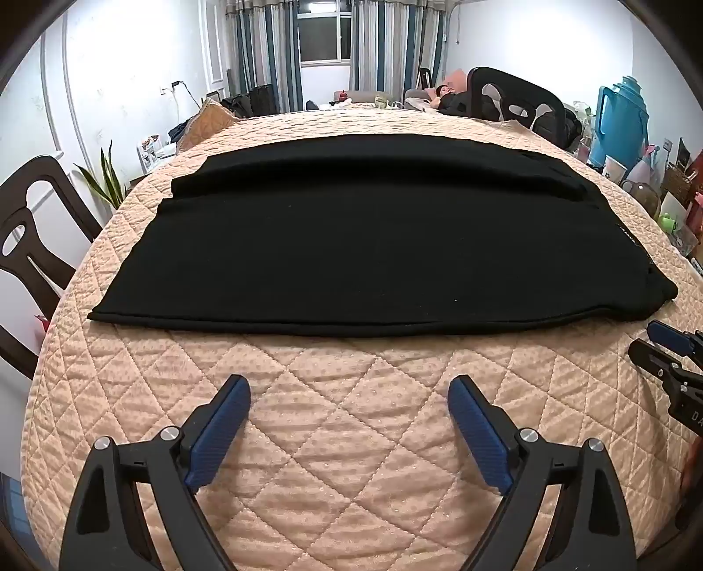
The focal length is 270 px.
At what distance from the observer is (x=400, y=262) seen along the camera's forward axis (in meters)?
0.175

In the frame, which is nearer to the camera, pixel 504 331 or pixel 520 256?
pixel 504 331

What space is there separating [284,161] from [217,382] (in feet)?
0.725

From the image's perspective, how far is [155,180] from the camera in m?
0.319

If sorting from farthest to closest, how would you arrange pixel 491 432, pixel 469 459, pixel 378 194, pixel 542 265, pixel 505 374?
pixel 378 194
pixel 542 265
pixel 505 374
pixel 469 459
pixel 491 432

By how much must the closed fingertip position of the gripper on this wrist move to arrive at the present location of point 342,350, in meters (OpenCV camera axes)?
(-0.002, -0.009, 0.010)

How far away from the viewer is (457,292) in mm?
158

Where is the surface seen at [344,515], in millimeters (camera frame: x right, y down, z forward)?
(-1, 90, 88)

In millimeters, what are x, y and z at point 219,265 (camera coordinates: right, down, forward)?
(-94, -27, 181)

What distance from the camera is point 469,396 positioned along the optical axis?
0.095 metres

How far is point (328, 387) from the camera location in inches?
5.02

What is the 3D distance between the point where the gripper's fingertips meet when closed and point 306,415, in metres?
0.029

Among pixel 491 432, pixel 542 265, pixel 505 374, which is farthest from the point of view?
pixel 542 265

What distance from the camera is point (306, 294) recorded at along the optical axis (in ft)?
0.529

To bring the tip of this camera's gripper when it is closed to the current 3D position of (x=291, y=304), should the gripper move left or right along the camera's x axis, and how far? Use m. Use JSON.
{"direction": "left", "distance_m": 0.033}

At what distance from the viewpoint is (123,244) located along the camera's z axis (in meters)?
0.216

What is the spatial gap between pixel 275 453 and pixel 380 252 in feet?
0.455

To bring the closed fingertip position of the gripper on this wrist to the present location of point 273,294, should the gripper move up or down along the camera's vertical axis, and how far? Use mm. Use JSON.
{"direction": "up", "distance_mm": 39}

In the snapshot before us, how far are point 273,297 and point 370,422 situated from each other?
0.092m

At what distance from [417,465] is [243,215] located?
0.749 ft

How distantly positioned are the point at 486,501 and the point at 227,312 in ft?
0.570

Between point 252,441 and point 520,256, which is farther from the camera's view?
point 520,256

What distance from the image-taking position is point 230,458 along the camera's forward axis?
10.3 centimetres

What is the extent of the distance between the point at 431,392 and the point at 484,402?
3.8cm

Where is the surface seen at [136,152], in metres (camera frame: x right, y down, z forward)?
(-1.409, -0.994, 1.187)

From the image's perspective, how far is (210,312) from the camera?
15.3 cm

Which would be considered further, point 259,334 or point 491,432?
point 259,334
